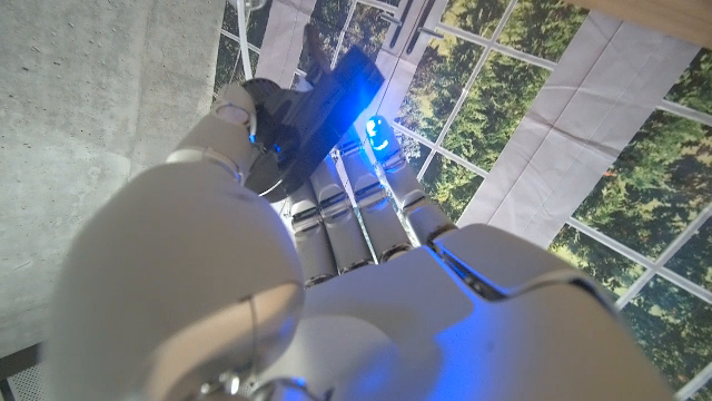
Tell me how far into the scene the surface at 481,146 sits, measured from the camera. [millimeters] 502 millimeters
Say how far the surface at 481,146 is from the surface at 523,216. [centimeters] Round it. 15 centimeters
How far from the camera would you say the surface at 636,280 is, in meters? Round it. 0.41 meters
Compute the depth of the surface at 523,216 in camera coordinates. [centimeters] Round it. 48 centimeters
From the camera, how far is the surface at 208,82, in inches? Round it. 36 inches
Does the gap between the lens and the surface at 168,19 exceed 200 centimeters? no
